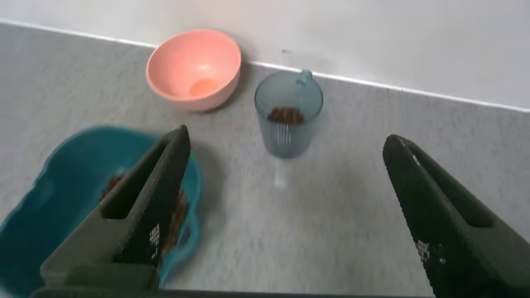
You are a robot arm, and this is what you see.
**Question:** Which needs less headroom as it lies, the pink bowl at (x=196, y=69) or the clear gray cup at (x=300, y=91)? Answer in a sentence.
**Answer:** The pink bowl is less tall.

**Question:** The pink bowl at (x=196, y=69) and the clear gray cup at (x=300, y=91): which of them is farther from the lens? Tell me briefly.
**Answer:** Looks like the pink bowl.

